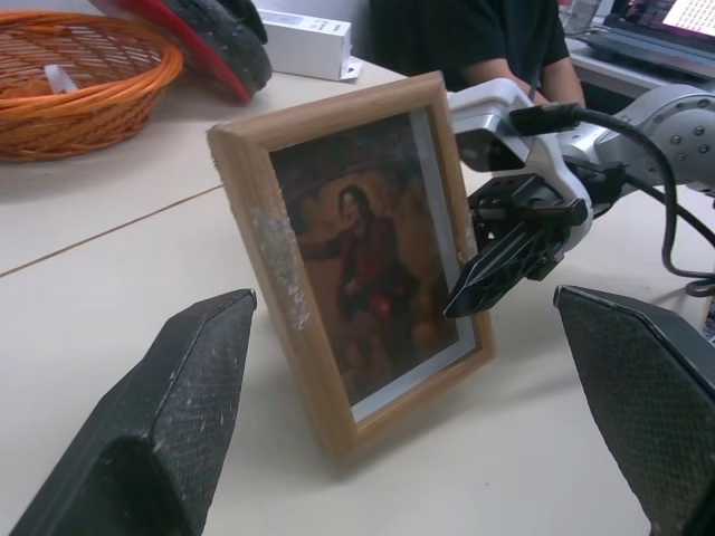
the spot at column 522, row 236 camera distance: 0.24m
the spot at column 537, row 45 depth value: 0.93m
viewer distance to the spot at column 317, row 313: 0.19m
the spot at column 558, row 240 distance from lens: 0.25m
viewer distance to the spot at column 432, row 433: 0.24m
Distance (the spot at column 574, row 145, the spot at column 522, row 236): 0.08m
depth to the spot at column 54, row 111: 0.36m
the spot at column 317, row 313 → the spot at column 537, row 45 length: 0.98m
